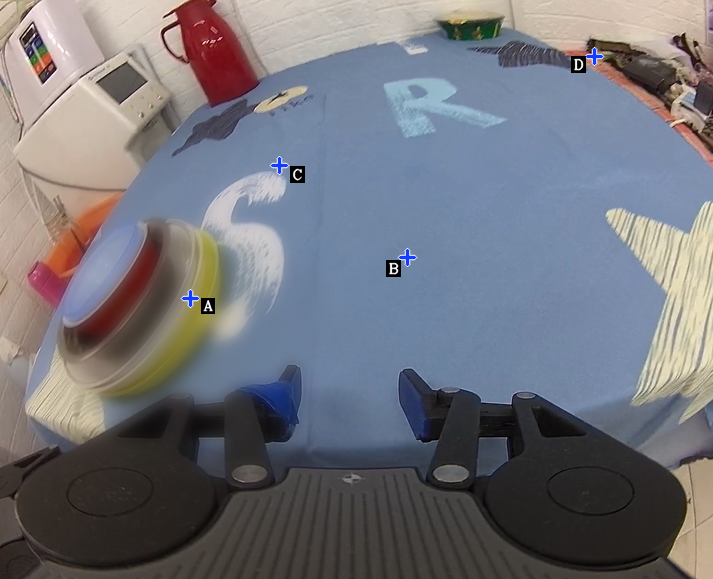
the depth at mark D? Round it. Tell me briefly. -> About 23 in.
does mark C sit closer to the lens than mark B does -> No
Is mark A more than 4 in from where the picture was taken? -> Yes
